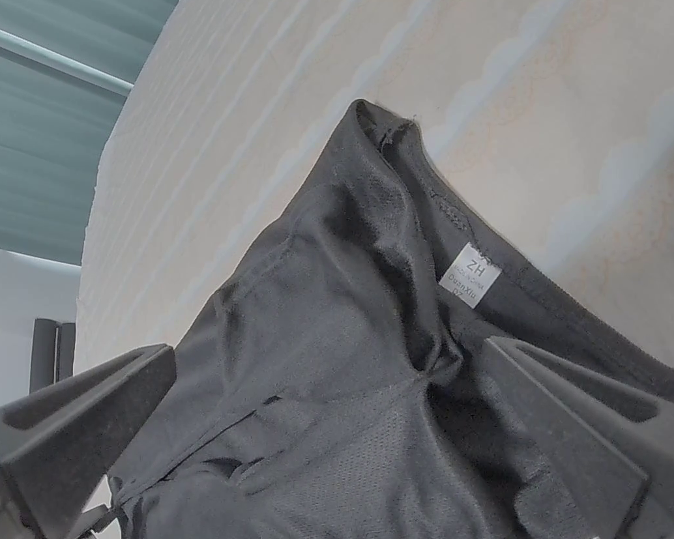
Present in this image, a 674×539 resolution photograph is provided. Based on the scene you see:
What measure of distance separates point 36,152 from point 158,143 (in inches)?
61.64

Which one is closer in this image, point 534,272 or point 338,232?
point 534,272

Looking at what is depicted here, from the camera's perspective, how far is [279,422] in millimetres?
184

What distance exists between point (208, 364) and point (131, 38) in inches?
62.95

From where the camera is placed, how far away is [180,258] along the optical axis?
35.9cm

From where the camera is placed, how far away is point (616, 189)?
10.2cm

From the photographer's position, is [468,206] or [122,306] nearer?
[468,206]

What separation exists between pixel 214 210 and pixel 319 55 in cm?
17.7

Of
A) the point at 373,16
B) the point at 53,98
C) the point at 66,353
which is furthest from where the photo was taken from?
the point at 66,353

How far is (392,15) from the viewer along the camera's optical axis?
0.181 metres

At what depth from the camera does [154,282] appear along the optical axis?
1.356ft

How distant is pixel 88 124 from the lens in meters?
1.364

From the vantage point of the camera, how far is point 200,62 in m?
0.452

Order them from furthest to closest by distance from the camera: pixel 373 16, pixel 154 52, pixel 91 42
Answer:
pixel 91 42
pixel 154 52
pixel 373 16

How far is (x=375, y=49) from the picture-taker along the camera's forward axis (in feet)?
0.623

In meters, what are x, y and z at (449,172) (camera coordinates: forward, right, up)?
(0.153, 0.054, 0.044)

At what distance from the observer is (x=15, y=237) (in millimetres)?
1723

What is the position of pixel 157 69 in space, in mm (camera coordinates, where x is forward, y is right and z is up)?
(737, -498, 523)

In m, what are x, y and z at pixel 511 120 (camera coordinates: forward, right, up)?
(0.131, 0.079, 0.062)

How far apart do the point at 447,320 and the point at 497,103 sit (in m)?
0.099

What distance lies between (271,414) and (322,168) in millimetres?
142

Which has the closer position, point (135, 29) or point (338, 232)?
point (338, 232)

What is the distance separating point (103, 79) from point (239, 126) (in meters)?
1.528
